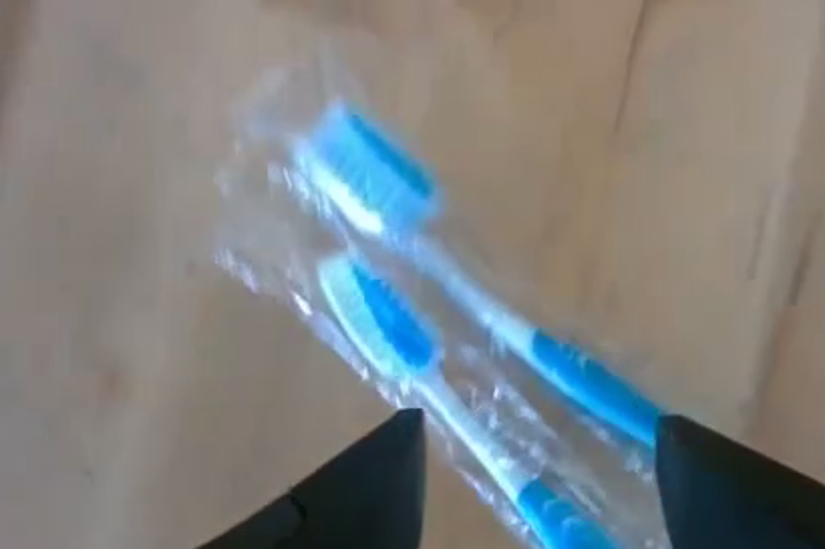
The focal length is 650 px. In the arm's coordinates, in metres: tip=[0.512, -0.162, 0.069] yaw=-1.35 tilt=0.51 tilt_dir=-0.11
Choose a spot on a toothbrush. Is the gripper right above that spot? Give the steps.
Toothbrush: at (385, 330)
Where the gripper would land: (482, 430)
Offset right in the picture ≈ -0.025 m
Offset up in the picture ≈ 0.025 m
Picture right, in the arm's axes = (cos(yaw), sin(yaw)) = (cos(-1.35), sin(-1.35)) = (0.219, -0.976)
Picture up, in the arm's axes = (-sin(yaw), cos(yaw)) = (0.976, 0.219)
Move = offset right × picture right + offset up × picture up = -0.025 × (0.219, -0.976) + 0.025 × (0.976, 0.219) = (0.019, 0.030) m
Target = tip + move = (0.512, -0.162) + (0.019, 0.030) = (0.531, -0.132) m
Length of the move = √(0.019² + 0.030²) = 0.036 m
Lined up (within 0.02 m)? 0.036 ≥ 0.02, so no
